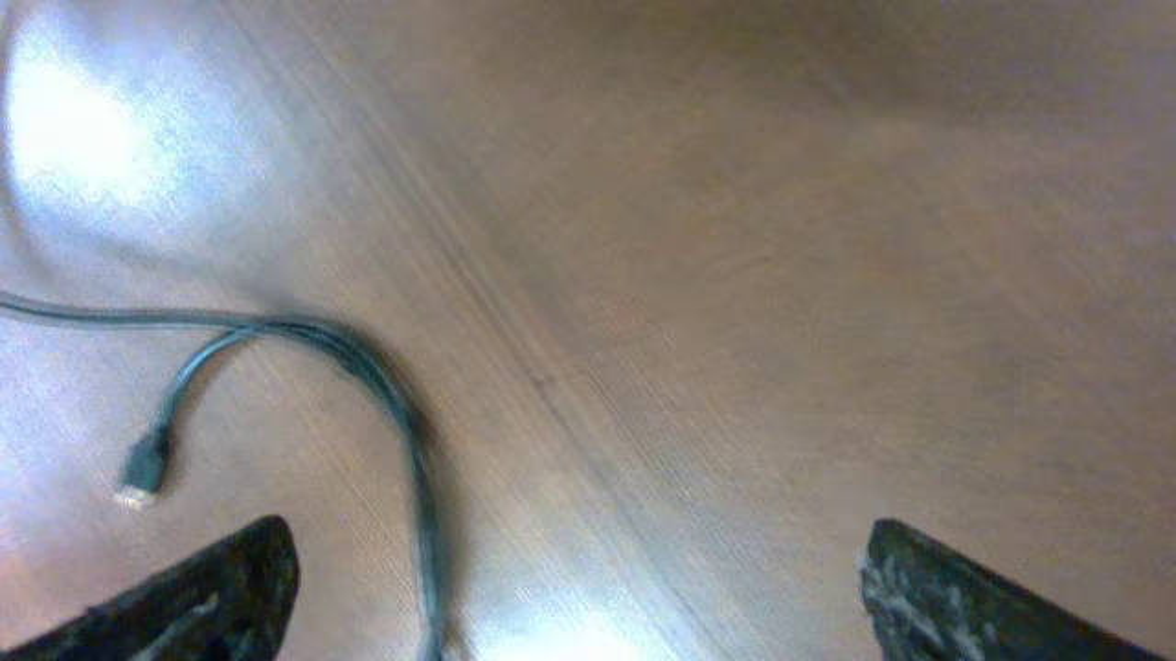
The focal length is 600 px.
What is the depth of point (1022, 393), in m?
0.211
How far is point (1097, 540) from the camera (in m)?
0.207
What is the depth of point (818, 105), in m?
0.221
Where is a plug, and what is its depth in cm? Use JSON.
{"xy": [144, 469], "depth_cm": 26.3}
